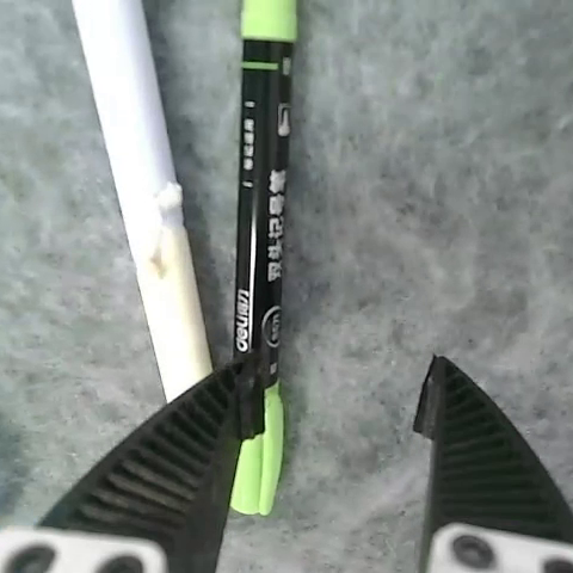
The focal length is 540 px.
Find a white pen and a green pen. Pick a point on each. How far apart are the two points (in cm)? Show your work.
White pen: pixel (152, 215), depth ≈ 11.6 cm
Green pen: pixel (259, 264), depth ≈ 11.9 cm
Gap across the image ≈ 2.5 cm
Depth gap = 11.9 − 11.6 = 0.3 cm
Total distance = √(gap across the image² + depth gap²) = √(2.5² + 0.3²) = 2.5 cm
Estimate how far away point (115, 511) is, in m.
0.079
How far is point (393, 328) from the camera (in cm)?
13.1
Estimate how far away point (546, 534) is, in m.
0.080
